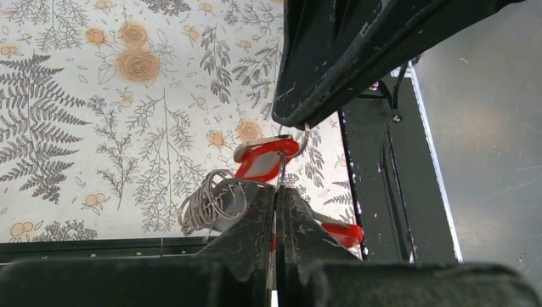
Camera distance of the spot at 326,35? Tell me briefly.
Close to 11.8 cm.
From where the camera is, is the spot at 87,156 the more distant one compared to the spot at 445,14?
Yes.
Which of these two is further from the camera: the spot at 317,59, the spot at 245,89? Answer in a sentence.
That's the spot at 245,89.
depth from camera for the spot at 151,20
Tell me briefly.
43.0 cm from the camera.
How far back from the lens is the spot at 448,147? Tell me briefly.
Looks like 48.0 cm.
